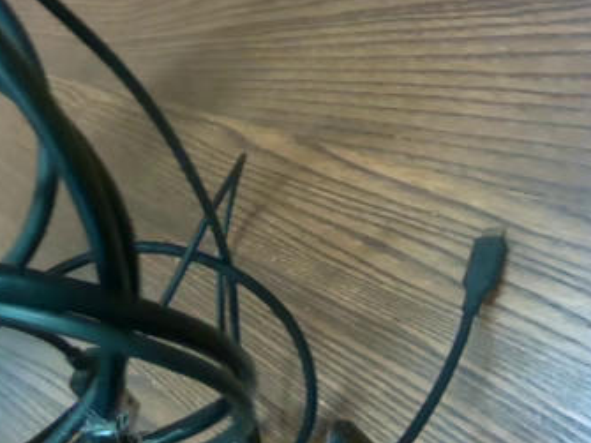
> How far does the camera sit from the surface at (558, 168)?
It's 24.1 centimeters away.
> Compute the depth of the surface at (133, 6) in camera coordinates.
About 48.1 centimeters from the camera.
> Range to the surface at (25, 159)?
50.1 centimeters or so.
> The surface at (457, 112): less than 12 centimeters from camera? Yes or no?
No.
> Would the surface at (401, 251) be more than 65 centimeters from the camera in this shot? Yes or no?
No.
